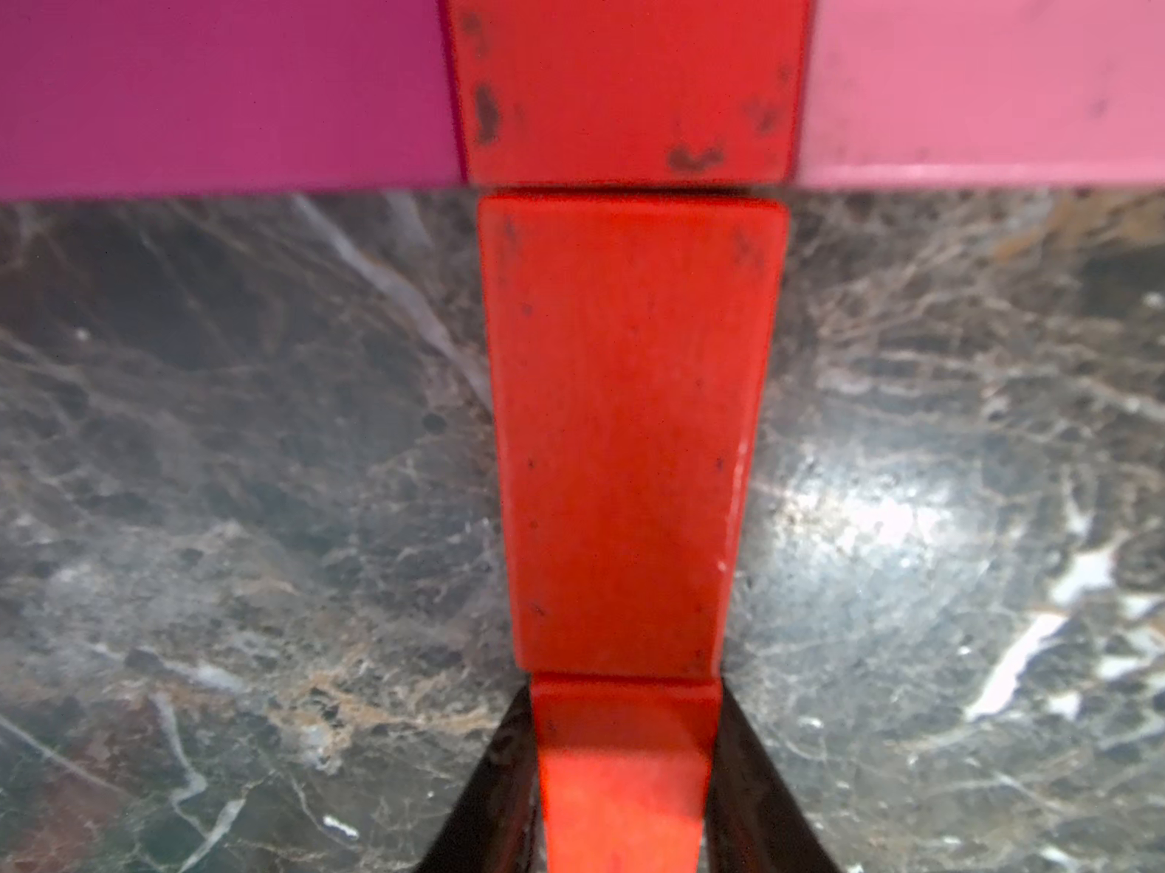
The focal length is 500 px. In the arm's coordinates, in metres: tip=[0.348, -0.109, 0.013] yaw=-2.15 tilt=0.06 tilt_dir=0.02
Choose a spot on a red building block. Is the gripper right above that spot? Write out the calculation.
Red building block: at (624, 775)
Spot straight below the gripper: (622, 710)
Gap right in the image ≈ 0.001 m
Gap up in the image ≈ 0.003 m
Image right, in the arm's axes = (cos(yaw), sin(yaw)) = (cos(-2.15), sin(-2.15)) = (-0.547, -0.837)
Image up, in the arm's axes = (-sin(yaw), cos(yaw)) = (0.837, -0.547)
Move = gap right × image right + gap up × image up = 0.001 × (-0.547, -0.837) + 0.003 × (0.837, -0.547) = (0.002, -0.002) m
Target = tip + move = (0.348, -0.109) + (0.002, -0.002) = (0.350, -0.111) m
Length of the move = √(0.002² + (-0.002)²) = 0.003 m
Lined up (within 0.02 m)? 0.003 < 0.02, so yes
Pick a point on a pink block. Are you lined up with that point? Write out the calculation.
Pink block: at (1074, 84)
Spot straight below the gripper: (622, 710)
Gap right in the image ≈ 0.039 m
Gap up in the image ≈ 0.092 m
Image right, in the arm's axes = (cos(yaw), sin(yaw)) = (cos(-2.15), sin(-2.15)) = (-0.547, -0.837)
Image up, in the arm's axes = (-sin(yaw), cos(yaw)) = (0.837, -0.547)
Move = gap right × image right + gap up × image up = 0.039 × (-0.547, -0.837) + 0.092 × (0.837, -0.547) = (0.056, -0.083) m
Target = tip + move = (0.348, -0.109) + (0.056, -0.083) = (0.404, -0.192) m
Length of the move = √(0.056² + (-0.083)²) = 0.100 m
Lined up (within 0.02 m)? 0.100 ≥ 0.02, so no
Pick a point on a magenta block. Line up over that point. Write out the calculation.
Magenta block: at (186, 91)
Spot straight below the gripper: (622, 710)
Gap right in the image ≈ -0.038 m
Gap up in the image ≈ 0.092 m
Image right, in the arm's axes = (cos(yaw), sin(yaw)) = (cos(-2.15), sin(-2.15)) = (-0.547, -0.837)
Image up, in the arm's axes = (-sin(yaw), cos(yaw)) = (0.837, -0.547)
Move = gap right × image right + gap up × image up = -0.038 × (-0.547, -0.837) + 0.092 × (0.837, -0.547) = (0.098, -0.019) m
Target = tip + move = (0.348, -0.109) + (0.098, -0.019) = (0.446, -0.128) m
Length of the move = √(0.098² + (-0.019)²) = 0.100 m
Lined up before the move (within 0.02 m)? 0.100 ≥ 0.02, so no
